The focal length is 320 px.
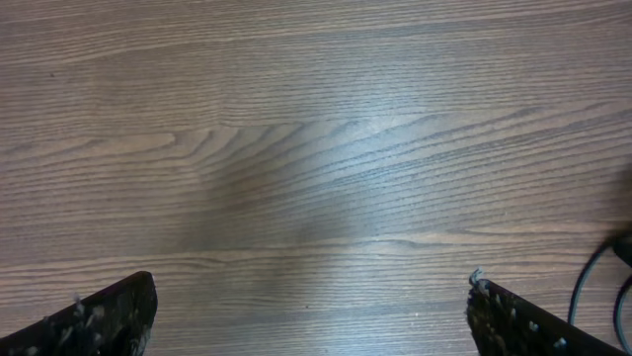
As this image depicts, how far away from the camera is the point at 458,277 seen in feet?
1.08

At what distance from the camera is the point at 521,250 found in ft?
1.08

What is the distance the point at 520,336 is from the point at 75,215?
39.1 centimetres

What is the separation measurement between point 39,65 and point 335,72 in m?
0.30

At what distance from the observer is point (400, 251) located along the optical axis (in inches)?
12.96

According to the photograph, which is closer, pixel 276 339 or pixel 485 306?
pixel 485 306

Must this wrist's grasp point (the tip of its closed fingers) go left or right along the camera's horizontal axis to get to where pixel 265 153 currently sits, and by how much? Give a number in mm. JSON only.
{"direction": "left", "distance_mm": 52}

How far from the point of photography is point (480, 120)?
12.88 inches

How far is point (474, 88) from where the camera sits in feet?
1.07

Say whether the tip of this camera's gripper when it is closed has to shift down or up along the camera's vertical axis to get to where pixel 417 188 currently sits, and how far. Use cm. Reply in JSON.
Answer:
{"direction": "up", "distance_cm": 2.4}

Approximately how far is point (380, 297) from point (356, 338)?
0.05 metres

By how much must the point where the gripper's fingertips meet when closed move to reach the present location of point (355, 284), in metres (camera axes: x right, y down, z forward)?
(0.041, 0.075, 0.234)

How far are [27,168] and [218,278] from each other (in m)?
0.23

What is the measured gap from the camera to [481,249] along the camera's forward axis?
329 millimetres

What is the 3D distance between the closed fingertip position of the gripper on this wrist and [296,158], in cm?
23.9

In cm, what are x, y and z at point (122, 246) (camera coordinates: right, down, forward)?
(-20.0, 7.0, 32.9)

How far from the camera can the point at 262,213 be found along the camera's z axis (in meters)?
0.33

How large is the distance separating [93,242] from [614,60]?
56.8cm

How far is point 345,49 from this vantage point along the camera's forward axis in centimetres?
32.6

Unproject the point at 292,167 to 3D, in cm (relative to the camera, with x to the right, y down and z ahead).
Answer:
(-2.5, -1.1, 32.8)

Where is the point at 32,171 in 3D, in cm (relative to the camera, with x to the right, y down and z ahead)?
(-29.4, -0.7, 32.7)

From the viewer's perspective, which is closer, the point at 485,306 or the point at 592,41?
the point at 485,306

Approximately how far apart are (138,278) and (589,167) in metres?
0.41

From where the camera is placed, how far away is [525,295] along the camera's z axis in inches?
13.01

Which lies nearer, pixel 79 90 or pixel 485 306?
pixel 485 306
